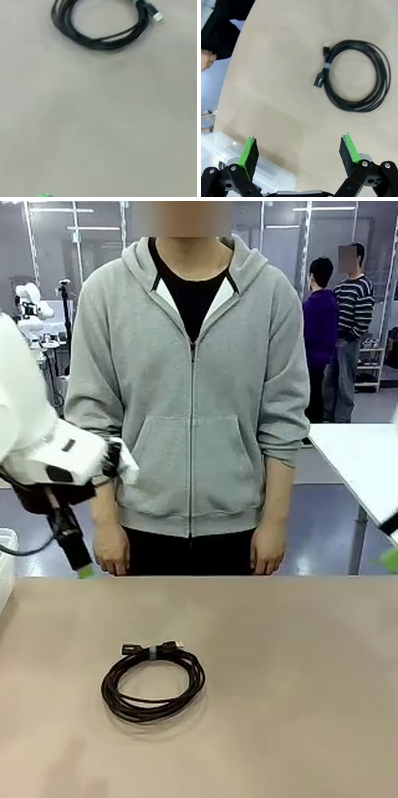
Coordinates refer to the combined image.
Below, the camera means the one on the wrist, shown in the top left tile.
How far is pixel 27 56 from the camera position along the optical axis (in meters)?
0.484

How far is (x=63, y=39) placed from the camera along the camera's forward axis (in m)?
0.487

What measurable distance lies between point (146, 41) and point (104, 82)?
98 millimetres

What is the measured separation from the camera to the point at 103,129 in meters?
0.425

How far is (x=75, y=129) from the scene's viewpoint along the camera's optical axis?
1.407 ft

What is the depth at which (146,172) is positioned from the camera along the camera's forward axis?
39.5 cm

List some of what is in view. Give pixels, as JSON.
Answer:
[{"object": "cable", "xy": [100, 11]}]

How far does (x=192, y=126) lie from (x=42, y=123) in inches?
8.62

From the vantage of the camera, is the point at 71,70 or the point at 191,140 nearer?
the point at 191,140

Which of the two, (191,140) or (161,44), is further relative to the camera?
(161,44)

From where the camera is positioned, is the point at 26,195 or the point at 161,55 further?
the point at 161,55

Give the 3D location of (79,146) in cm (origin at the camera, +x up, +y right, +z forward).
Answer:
(-6.8, -2.7, 41.9)

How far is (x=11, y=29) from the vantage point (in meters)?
0.509

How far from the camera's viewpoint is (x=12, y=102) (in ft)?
1.500

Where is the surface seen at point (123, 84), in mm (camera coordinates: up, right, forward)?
(21, 37, 446)

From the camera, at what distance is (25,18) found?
20.23 inches

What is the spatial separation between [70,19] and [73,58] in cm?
7.3

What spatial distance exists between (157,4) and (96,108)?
21.3 cm
